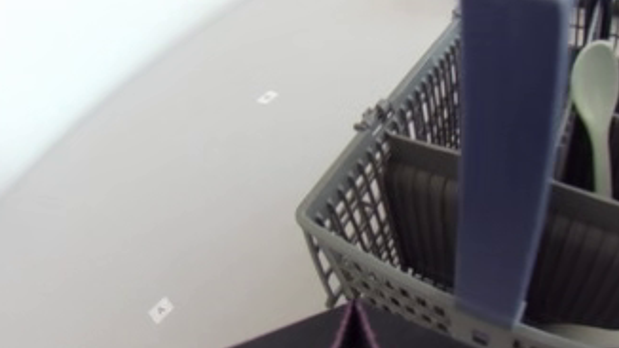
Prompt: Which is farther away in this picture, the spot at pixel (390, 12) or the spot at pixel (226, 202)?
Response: the spot at pixel (390, 12)

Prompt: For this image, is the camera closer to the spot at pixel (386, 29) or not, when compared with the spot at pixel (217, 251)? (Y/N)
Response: N

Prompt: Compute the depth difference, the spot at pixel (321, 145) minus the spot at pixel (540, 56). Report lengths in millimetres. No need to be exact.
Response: roughly 297mm

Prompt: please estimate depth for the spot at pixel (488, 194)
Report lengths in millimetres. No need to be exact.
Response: roughly 79mm

